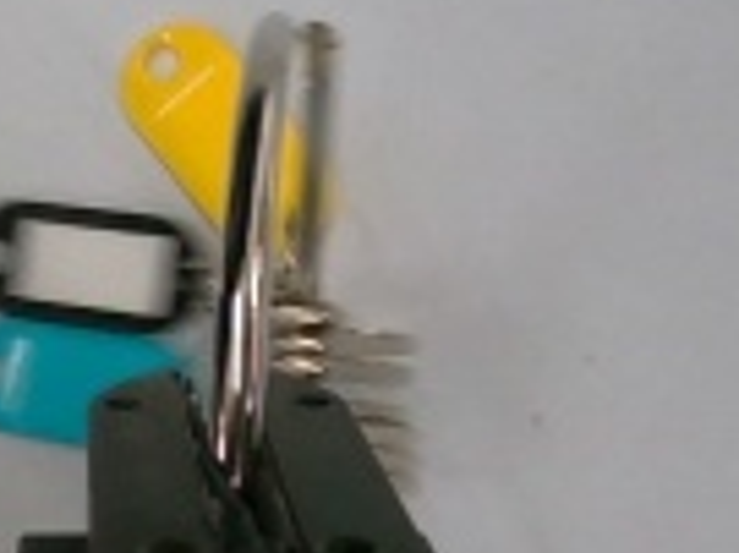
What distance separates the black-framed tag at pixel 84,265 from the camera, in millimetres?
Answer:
about 216 mm
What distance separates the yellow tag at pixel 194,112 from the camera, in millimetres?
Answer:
about 217 mm
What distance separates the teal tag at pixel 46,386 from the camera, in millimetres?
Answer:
about 213 mm
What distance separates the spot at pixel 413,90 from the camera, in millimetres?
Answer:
about 219 mm
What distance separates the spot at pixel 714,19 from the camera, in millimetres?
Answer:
about 217 mm
